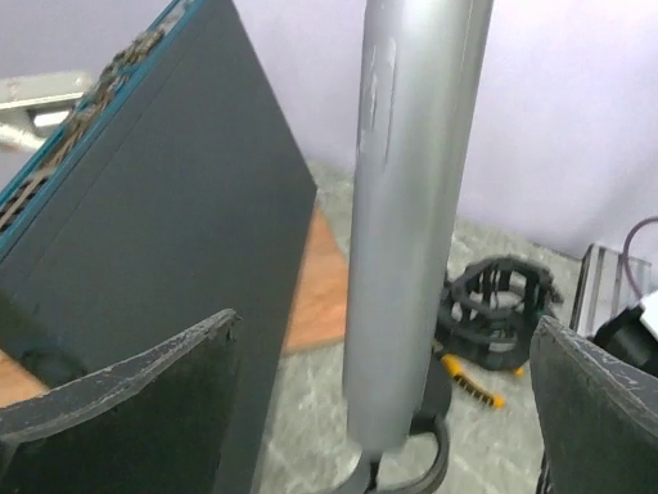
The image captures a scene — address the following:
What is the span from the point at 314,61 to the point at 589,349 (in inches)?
30.58

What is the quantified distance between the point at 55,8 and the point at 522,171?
24.60 inches

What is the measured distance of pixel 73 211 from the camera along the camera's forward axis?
1.166 feet

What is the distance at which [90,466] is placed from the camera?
0.08 m

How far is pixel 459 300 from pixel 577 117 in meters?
0.40

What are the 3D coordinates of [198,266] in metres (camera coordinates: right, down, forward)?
(-0.103, 0.016, 0.470)

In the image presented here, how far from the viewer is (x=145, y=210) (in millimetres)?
418

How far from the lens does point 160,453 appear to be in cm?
10.3

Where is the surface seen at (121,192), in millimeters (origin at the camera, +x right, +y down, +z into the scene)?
(-137, -36, 397)

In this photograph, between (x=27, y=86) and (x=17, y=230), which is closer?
(x=17, y=230)

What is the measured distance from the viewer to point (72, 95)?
460 millimetres

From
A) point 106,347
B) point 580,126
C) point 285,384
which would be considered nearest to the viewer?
point 106,347

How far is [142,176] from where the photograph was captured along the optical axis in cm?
42.2

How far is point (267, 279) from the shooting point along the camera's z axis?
592mm

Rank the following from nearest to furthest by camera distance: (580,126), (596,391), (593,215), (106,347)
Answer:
1. (596,391)
2. (106,347)
3. (580,126)
4. (593,215)

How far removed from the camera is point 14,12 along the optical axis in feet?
2.21

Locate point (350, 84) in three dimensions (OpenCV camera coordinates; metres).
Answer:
(0.034, -0.237, 0.819)

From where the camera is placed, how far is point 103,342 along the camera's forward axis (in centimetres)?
35.7

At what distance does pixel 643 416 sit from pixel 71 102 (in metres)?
0.48

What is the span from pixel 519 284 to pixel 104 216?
317 mm

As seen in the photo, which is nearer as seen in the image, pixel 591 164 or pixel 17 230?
pixel 17 230

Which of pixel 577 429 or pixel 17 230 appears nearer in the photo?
pixel 577 429

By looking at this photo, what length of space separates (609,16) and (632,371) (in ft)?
2.09
